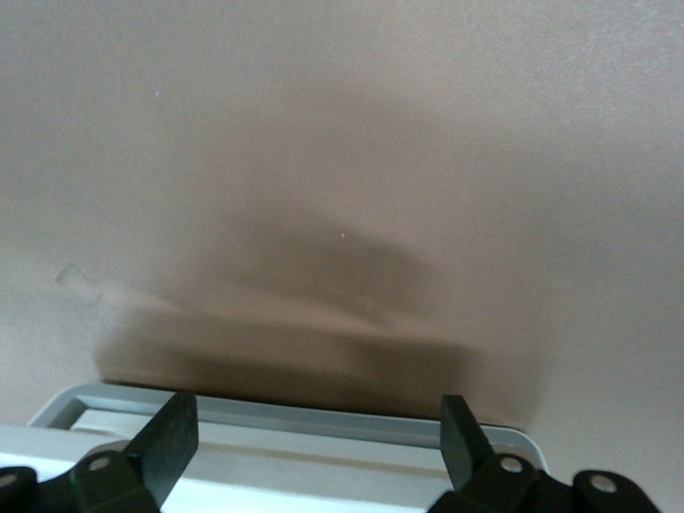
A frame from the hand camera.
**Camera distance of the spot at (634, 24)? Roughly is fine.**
0.13 m

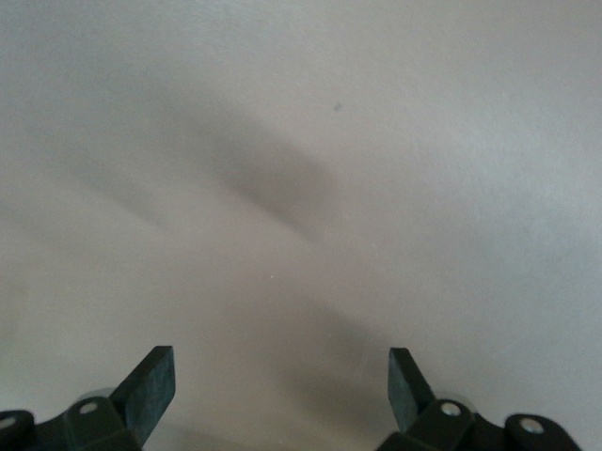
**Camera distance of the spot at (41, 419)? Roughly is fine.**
0.34 m

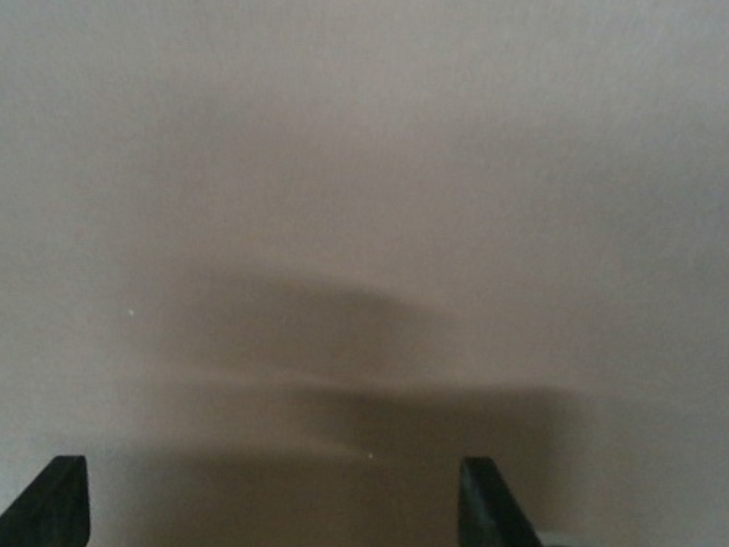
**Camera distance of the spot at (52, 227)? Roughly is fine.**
0.20 m

